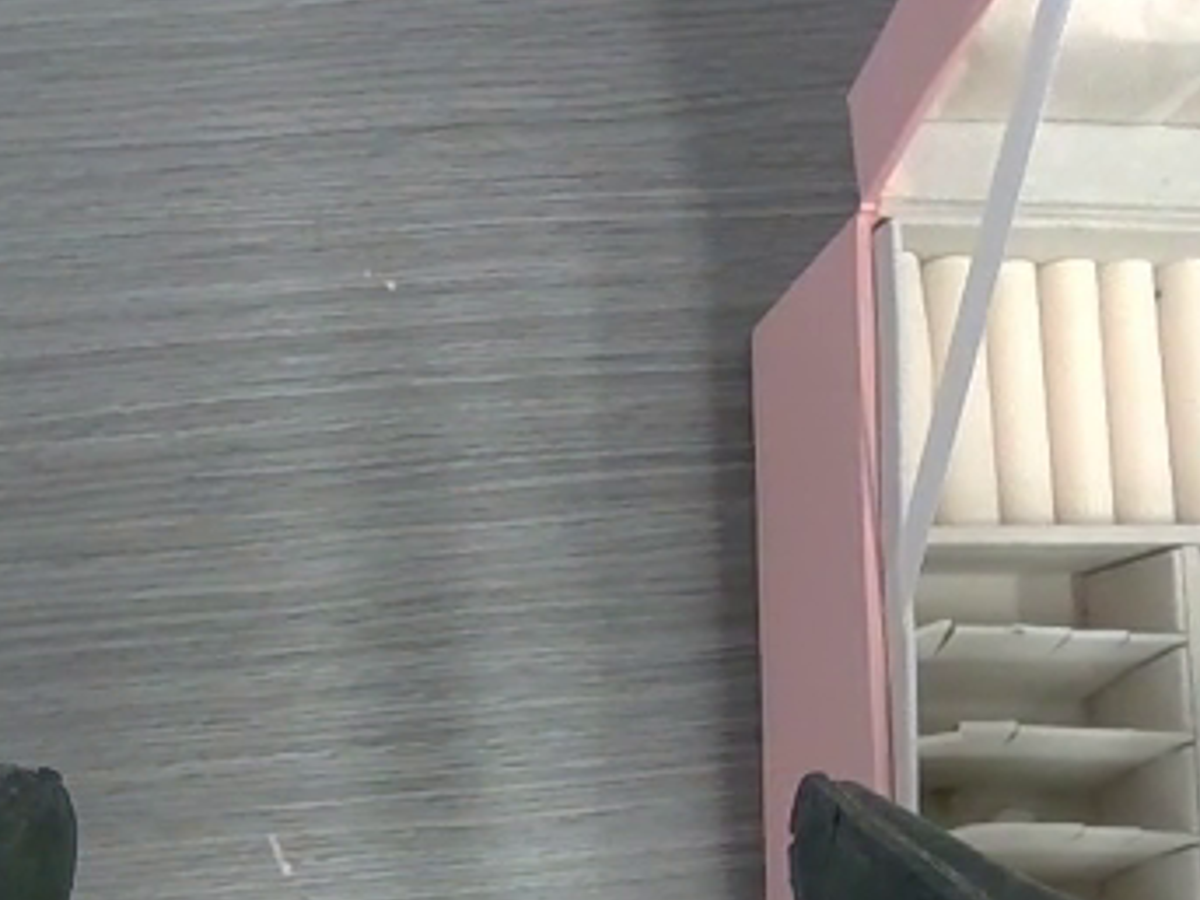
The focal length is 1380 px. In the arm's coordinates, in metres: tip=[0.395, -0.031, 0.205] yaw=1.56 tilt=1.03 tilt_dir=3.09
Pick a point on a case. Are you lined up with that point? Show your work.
Case: pixel (1166, 383)
Going straight down, the gripper lands at: (382, 824)
Gap right in the picture ≈ 0.164 m
Gap up in the picture ≈ 0.092 m
Picture right, in the arm's axes = (cos(yaw), sin(yaw)) = (cos(1.56), sin(1.56)) = (0.011, 1.000)
Picture up, in the arm's axes = (-sin(yaw), cos(yaw)) = (-1.000, 0.011)
Move = gap right * picture right + gap up * picture up = 0.164 * (0.011, 1.000) + 0.092 * (-1.000, 0.011) = (-0.090, 0.165) m
Goal = tip + move = (0.395, -0.031) + (-0.090, 0.165) = (0.305, 0.134) m
Distance to move = sqrt((-0.090)^2 + 0.165^2) = 0.188 m
Lined up (within 0.02 m)? 0.188 >= 0.02, so no
